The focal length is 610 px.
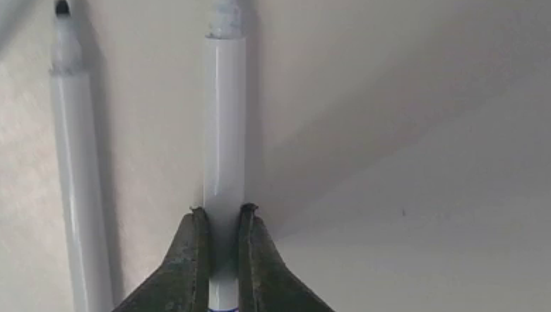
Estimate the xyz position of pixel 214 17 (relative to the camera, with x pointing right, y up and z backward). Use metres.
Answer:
(-0.013, 0.030, -0.131)

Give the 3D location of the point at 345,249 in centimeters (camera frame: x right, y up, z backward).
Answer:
(1.7, -2.3, -15.3)

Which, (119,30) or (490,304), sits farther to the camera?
(490,304)

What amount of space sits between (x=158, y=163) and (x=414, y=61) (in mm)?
63

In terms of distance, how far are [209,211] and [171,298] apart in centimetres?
5.4

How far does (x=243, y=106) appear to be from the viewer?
13.8cm

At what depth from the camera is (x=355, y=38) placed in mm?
135

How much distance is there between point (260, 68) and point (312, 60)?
1.2cm

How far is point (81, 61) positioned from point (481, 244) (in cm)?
10.5

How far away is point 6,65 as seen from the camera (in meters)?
0.138

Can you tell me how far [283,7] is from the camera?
0.133 m

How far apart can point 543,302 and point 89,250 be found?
0.115 metres

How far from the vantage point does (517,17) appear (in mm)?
133

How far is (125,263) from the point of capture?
15.6 cm

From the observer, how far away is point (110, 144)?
0.144 metres

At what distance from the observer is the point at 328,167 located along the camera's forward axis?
5.73 inches

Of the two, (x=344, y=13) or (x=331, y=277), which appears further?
(x=331, y=277)

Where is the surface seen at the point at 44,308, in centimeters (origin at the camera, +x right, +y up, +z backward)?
(-6.3, -4.2, -16.2)

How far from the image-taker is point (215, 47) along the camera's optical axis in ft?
0.431

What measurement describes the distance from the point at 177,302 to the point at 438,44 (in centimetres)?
8.1
